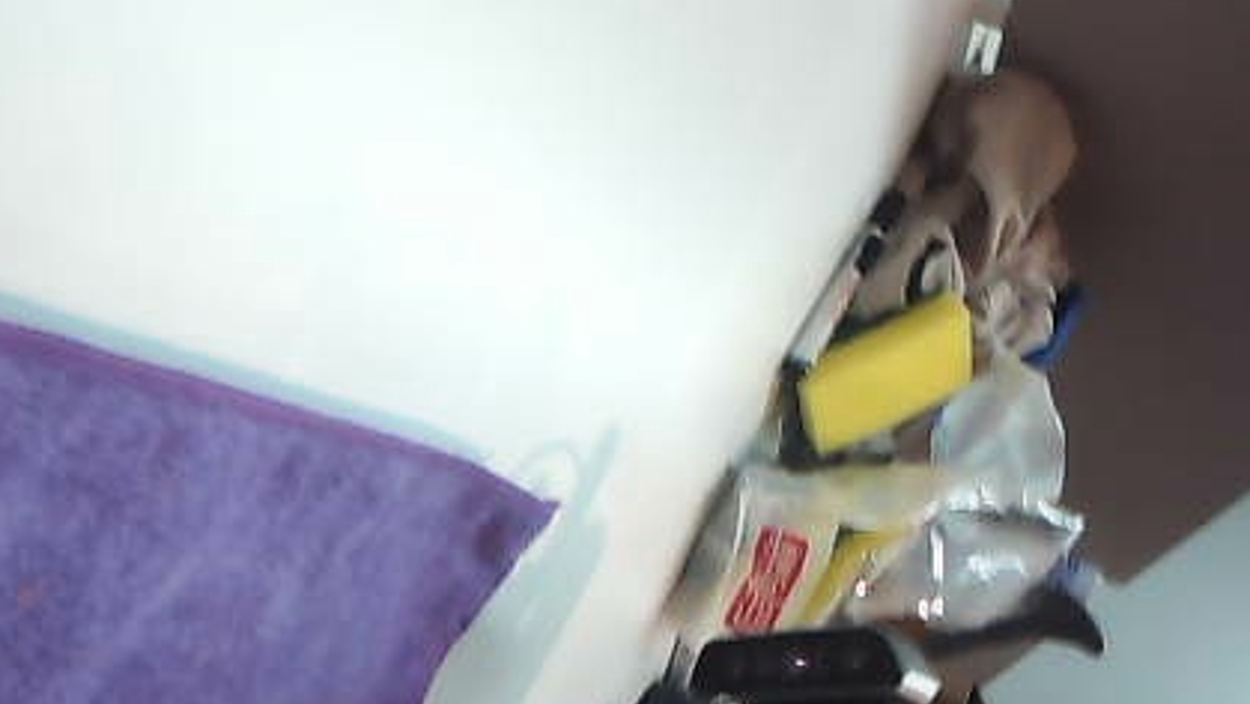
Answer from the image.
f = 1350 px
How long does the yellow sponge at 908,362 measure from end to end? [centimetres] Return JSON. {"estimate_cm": 11.0}
